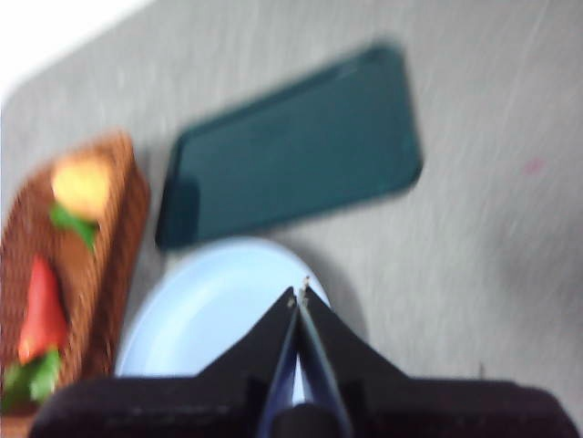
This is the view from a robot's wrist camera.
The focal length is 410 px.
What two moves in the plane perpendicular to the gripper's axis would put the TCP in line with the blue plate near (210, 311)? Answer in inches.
Left by 2.9 inches / down by 5.0 inches

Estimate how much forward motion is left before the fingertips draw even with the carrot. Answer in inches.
10.3 inches

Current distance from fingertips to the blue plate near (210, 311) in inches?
9.4 inches

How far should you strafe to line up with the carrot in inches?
Left by 10.4 inches

